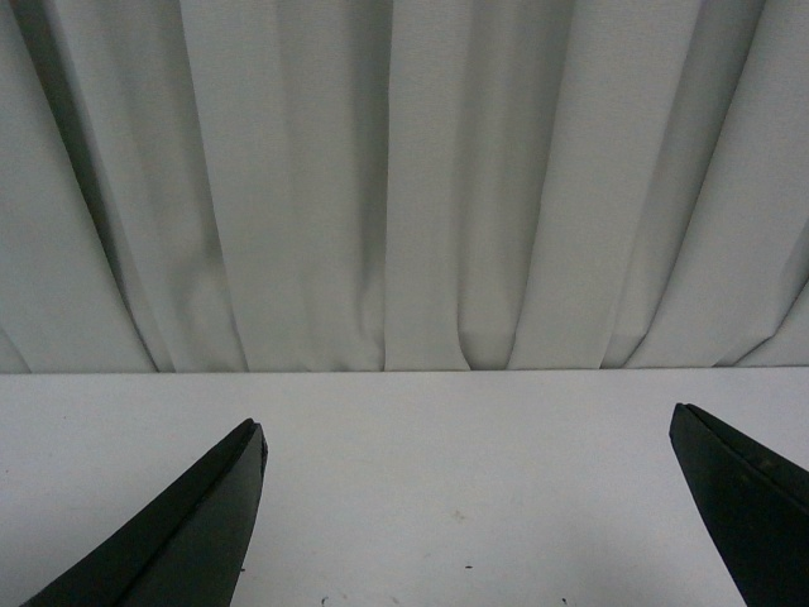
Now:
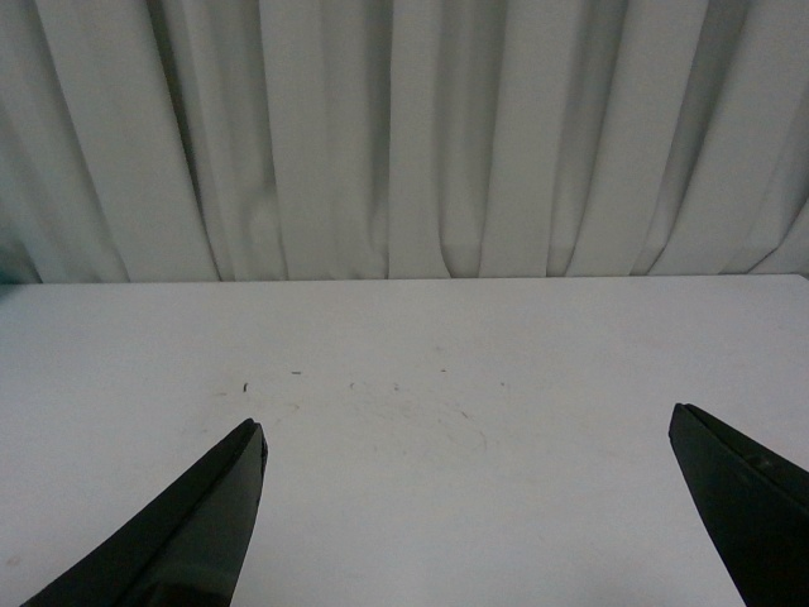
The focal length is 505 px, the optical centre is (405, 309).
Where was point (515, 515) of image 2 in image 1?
[517, 517]
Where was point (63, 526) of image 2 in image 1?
[65, 527]
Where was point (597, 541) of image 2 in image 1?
[600, 544]
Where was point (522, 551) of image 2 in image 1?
[525, 554]
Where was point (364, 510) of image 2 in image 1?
[366, 512]
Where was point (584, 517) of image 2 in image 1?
[587, 520]
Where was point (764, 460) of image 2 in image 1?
on the gripper
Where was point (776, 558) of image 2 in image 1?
on the gripper
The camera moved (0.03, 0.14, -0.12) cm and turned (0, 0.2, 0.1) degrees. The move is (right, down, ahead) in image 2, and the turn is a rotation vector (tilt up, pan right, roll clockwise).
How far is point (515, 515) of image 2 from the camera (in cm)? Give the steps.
In image 1: (517, 517)
Lens distortion: small
Without the rotation = (517, 517) rotated by (0, -0.2, -0.1) degrees = (516, 517)
Disparity in y = 517 − 515 = 2 px, too small to triangulate
Depth by eye ≈ 38.7 cm
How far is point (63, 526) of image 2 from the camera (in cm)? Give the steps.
In image 1: (65, 527)
Lens distortion: small
Without the rotation = (65, 527) rotated by (0, -0.2, -0.1) degrees = (63, 528)
Disparity in y = 528 − 526 = 2 px, too small to triangulate
Depth by eye ≈ 38.3 cm
